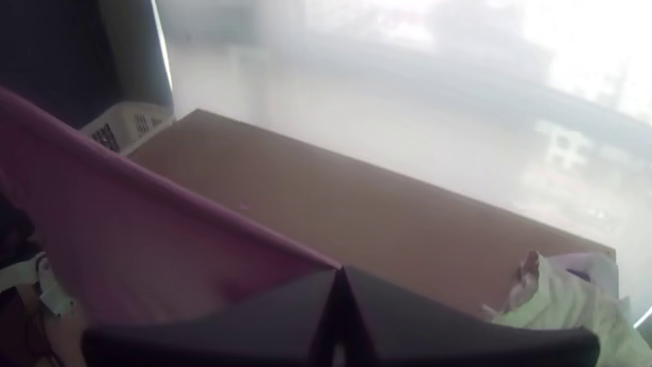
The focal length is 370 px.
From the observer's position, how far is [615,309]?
14.40 inches

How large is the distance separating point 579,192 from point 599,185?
0.05 m

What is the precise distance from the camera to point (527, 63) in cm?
63.1

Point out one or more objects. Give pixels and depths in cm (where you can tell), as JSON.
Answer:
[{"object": "table", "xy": [309, 181], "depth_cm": 80.6}, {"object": "translucent blind", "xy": [428, 96], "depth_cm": 80.2}, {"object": "pink t-shirt", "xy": [130, 225]}, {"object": "white basket", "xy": [163, 120], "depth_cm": 106.4}]

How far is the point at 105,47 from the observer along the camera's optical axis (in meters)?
1.30

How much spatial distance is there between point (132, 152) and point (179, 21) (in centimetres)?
47.9

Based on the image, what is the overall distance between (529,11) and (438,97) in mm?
294

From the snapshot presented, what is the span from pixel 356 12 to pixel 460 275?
23.68 inches

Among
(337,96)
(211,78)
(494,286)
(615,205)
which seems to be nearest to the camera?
(494,286)

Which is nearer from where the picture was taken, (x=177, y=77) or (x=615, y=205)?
(x=615, y=205)

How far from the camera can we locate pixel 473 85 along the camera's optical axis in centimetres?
72.6

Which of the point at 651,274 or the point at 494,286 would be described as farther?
the point at 651,274

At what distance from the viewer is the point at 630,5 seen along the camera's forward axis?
17.15 inches

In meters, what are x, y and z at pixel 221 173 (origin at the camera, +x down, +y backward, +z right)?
(-0.024, -0.845, -0.248)

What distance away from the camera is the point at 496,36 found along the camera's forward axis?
0.64 metres

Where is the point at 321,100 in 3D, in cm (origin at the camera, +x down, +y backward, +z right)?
(-22.3, -97.5, -1.2)

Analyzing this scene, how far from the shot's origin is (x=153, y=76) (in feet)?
4.30

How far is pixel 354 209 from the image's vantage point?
73.4 cm
